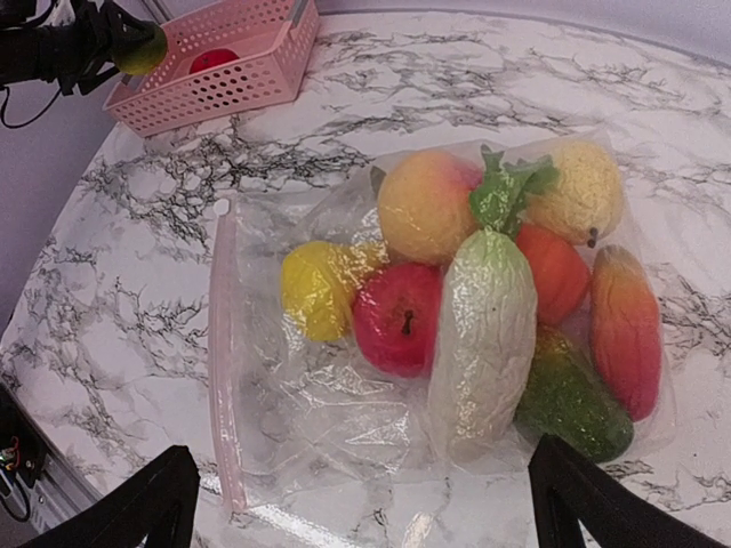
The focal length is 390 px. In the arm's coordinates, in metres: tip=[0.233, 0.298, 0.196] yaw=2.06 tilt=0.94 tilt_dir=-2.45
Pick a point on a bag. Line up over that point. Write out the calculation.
Bag: at (419, 316)
Spot straight below the gripper: (428, 452)
Error right in the image: about 0.004 m
Error up in the image: about 0.082 m
Image right, in the arm's axes = (cos(yaw), sin(yaw)) = (cos(2.06), sin(2.06)) = (-0.470, 0.883)
Image up, in the arm's axes = (-sin(yaw), cos(yaw)) = (-0.883, -0.470)
Move = error right * image right + error up * image up = 0.004 * (-0.470, 0.883) + 0.082 * (-0.883, -0.470) = (-0.074, -0.035) m
New position = tip + move = (0.233, 0.298) + (-0.074, -0.035) = (0.159, 0.263) m
Length of the move = sqrt((-0.074)^2 + (-0.035)^2) = 0.082 m
Already lined up (within 0.02 m)? 0.082 >= 0.02, so no
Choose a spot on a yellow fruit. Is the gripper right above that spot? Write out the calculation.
Yellow fruit: at (323, 274)
Spot straight below the gripper: (428, 452)
Error right in the image: about -0.056 m
Error up in the image: about 0.115 m
Image right, in the arm's axes = (cos(yaw), sin(yaw)) = (cos(2.06), sin(2.06)) = (-0.470, 0.883)
Image up, in the arm's axes = (-sin(yaw), cos(yaw)) = (-0.883, -0.470)
Move = error right * image right + error up * image up = -0.056 * (-0.470, 0.883) + 0.115 * (-0.883, -0.470) = (-0.075, -0.103) m
New position = tip + move = (0.233, 0.298) + (-0.075, -0.103) = (0.158, 0.195) m
Length of the move = sqrt((-0.075)^2 + (-0.103)^2) = 0.127 m
Lined up (within 0.02 m)? 0.127 >= 0.02, so no
